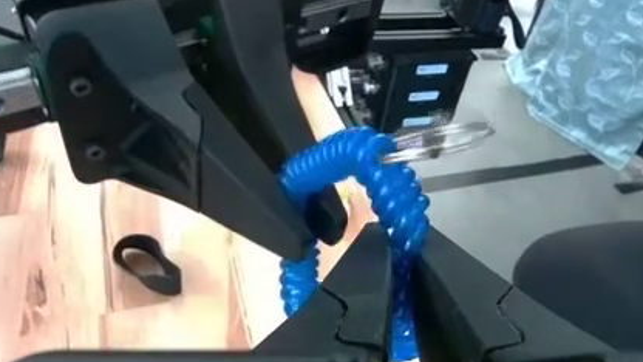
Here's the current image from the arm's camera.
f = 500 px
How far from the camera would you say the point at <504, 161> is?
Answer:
1.87 meters.
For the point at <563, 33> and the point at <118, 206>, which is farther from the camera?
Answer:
The point at <563, 33>.
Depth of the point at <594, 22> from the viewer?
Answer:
1.79 meters.
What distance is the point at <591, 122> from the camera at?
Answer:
1.95 meters.
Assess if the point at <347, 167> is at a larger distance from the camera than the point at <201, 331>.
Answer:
No.
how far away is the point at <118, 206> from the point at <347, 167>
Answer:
0.34 meters.
